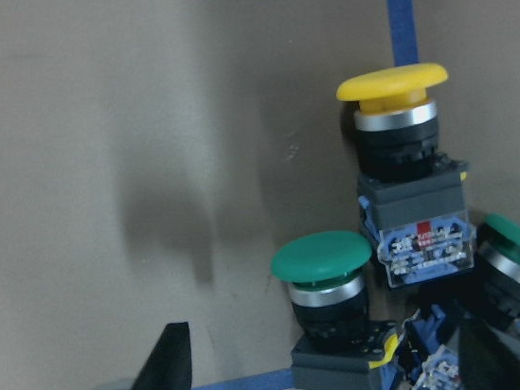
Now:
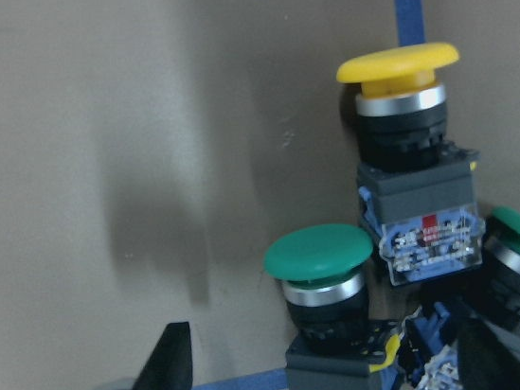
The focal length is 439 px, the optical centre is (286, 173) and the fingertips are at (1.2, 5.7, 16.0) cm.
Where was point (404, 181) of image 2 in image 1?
[400, 190]
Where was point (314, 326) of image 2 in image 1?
[318, 325]
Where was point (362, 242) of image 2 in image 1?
[361, 247]
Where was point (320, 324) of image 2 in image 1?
[323, 323]
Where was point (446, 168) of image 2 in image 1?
[438, 178]
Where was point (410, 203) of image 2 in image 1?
[405, 210]
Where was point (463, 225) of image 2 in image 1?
[455, 231]
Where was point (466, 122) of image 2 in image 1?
[457, 135]
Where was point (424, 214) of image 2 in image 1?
[419, 221]
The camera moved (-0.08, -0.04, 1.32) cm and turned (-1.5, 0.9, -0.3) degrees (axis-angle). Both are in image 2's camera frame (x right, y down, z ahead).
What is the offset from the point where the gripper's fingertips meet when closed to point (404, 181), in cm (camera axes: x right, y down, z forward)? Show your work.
In image 1: (400, 190)
Lens distortion: small, but the point shifts too little to triangulate reliably
Depth ≈ 14.3 cm
Right of the camera = (x - centre x) × depth / focal length = (404 - 286) × 14.3 / 439 = 3.8 cm
Down from the camera = (y - centre y) × depth / focal length = (181 - 173) × 14.3 / 439 = 0.3 cm
From the fingertips = (right, down, depth) - fingertips = (3.8, 0.3, 14.3) - (1.2, 5.7, 16.0) = (2.6, -5.4, -1.7) cm
If I closed now, would that point be between the fingertips? no
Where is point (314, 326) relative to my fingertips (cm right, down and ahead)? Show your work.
In image 1: (318, 325)
Lens distortion: small
With the camera's turn undone = (318, 325) rotated by (1.5, -0.9, 0.3) degrees = (310, 312)
Shift in y = 312 - 326 = -14 px
Pixels from centre = 312 - 173 = 139 px
Depth = (focal length × move down - pixels from centre × move ahead) / shift = (439 × (-0.04) - 139 × 1.32) / (-14) = (-17.56 - 183.48) / (-14) = -201.04 / (-14) = 14.4 cm
Right of the camera = (x - centre x) × depth / focal length = (314 - 286) × 14.4 / 439 = 0.9 cm
Down from the camera = (y - centre y) × depth / focal length = (326 - 173) × 14.4 / 439 = 5.0 cm
From the fingertips = (right, down, depth) - fingertips = (0.9, 5.0, 14.4) - (1.2, 5.7, 16.0) = (-0.3, -0.7, -1.6) cm
If I closed now, would that point be between the fingertips? yes
